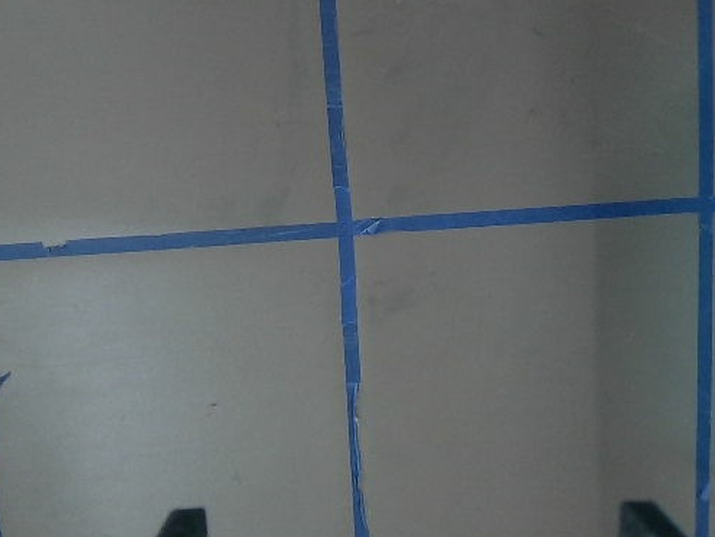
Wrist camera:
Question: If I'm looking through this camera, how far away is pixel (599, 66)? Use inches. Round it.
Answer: 17 inches

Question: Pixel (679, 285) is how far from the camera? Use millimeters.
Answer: 444 millimeters

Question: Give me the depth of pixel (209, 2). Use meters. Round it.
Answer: 0.41 meters

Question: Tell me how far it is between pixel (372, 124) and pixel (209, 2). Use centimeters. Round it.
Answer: 12 centimeters

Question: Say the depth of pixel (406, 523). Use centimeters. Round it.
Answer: 46 centimeters

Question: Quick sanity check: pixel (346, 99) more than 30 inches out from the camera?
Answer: no

